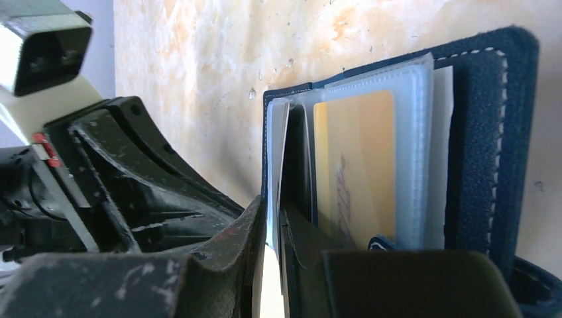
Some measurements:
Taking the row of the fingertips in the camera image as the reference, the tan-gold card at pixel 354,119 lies above it.
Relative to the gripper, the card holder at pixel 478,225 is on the right.
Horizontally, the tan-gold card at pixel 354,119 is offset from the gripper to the right.
